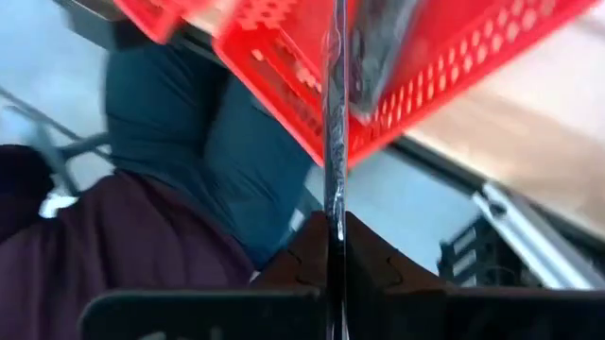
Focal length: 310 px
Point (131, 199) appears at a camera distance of 545 mm.
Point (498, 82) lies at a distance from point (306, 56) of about 125 mm.
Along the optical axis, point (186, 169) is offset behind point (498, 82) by 407 mm.
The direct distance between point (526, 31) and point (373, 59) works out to 75 mm.
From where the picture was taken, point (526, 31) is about 130 mm away.
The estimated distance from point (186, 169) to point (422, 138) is 482 mm.
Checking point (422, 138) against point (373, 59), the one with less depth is point (373, 59).
